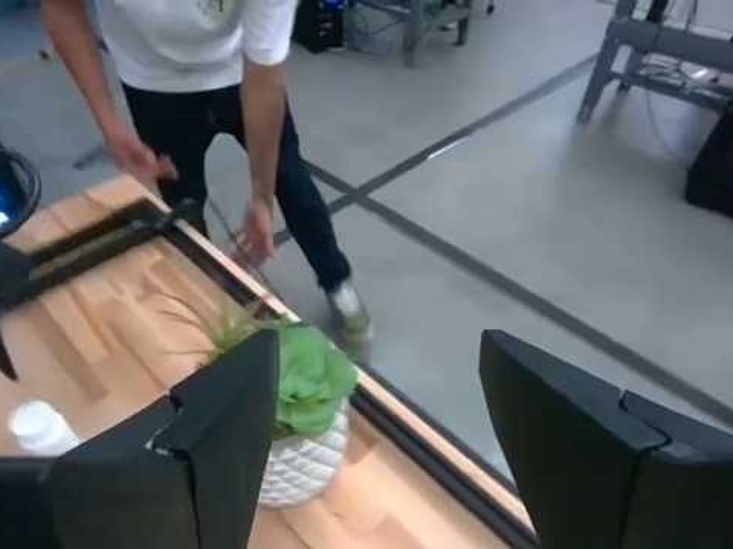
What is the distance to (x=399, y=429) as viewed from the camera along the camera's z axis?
0.528 meters

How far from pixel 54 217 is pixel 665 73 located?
2.963 m

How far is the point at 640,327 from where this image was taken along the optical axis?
1.792m

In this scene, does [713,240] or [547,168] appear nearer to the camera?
[713,240]

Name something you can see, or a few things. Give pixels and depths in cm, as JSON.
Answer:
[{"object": "plant", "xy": [293, 404], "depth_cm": 38.5}]

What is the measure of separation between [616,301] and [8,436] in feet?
6.204

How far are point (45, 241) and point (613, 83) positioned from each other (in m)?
3.356

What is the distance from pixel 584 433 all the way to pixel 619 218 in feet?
7.938

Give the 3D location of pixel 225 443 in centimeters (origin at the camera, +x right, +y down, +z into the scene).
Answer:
(-2.0, 2.4, 7.1)

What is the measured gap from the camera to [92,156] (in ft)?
8.064

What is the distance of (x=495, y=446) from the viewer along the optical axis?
1441mm

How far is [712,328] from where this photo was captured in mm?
1801

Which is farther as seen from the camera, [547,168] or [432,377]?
[547,168]

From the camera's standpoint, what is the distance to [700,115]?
288.8cm

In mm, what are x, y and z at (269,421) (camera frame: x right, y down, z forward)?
(-19, 29, 96)

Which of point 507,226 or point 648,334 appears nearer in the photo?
point 648,334

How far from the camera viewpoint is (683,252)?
6.824ft

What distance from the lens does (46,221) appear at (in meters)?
0.748
